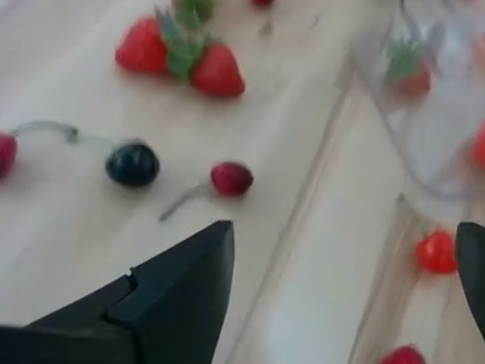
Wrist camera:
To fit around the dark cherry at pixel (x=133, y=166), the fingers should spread 0.9 in.
